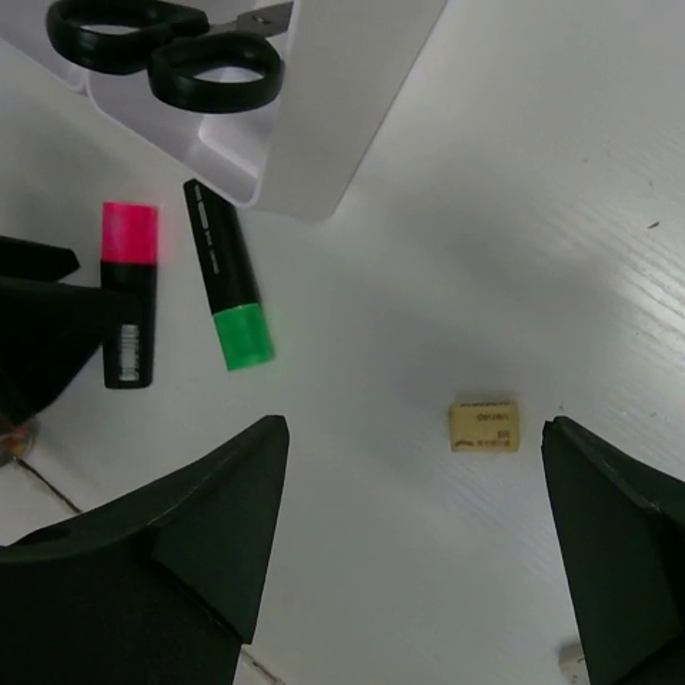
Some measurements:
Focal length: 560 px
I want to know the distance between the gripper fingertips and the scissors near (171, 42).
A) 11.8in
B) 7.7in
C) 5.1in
C
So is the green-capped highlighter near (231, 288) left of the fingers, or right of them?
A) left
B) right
A
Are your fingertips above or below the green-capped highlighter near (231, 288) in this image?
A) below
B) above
A
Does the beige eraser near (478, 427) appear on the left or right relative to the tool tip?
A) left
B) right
B
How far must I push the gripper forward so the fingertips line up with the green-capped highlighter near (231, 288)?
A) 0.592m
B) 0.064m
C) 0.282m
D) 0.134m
D
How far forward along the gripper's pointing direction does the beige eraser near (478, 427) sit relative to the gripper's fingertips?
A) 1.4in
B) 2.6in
B
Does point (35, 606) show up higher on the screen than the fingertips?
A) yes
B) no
B
